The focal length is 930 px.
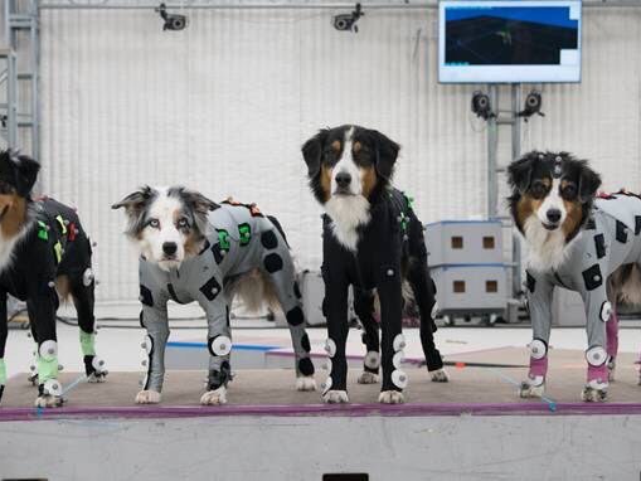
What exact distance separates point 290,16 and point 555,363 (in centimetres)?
822

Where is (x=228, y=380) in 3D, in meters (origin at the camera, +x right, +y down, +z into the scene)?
(-0.40, 0.61, 4.01)

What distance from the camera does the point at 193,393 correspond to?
3.79 metres

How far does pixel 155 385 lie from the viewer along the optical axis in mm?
3592

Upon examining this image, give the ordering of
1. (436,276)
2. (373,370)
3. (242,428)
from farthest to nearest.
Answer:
(436,276) > (373,370) > (242,428)

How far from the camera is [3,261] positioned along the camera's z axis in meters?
3.50

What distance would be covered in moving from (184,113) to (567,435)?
979cm

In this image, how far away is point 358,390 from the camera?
382 cm

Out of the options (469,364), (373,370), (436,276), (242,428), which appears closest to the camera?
(242,428)

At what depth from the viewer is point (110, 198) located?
486 inches

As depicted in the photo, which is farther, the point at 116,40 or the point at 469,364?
the point at 116,40

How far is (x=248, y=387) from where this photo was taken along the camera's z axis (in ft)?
13.2

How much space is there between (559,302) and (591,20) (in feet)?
13.4

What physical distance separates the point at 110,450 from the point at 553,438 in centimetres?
162

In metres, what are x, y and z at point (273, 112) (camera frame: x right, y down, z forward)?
(-0.63, -1.73, 12.53)

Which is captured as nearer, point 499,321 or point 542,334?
point 542,334

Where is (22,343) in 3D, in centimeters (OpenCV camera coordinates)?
(-313, 108, 974)

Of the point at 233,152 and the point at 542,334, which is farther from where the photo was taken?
the point at 233,152

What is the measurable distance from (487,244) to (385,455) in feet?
26.5

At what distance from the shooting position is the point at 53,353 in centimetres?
355

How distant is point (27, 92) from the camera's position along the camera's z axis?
40.8 ft

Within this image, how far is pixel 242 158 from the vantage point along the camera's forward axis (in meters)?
12.5

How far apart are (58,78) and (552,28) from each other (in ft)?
21.3
